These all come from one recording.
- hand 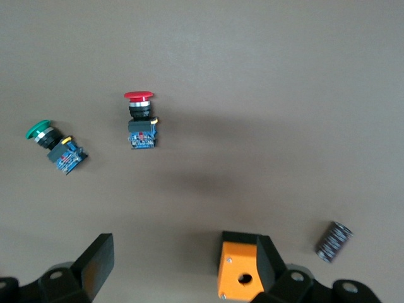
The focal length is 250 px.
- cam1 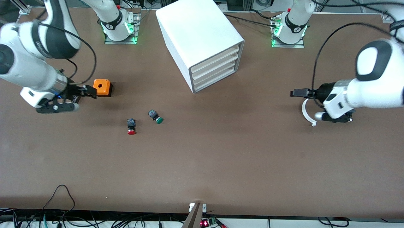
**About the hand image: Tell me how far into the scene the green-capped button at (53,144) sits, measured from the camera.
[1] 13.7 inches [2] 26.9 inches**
[1] 13.7 inches

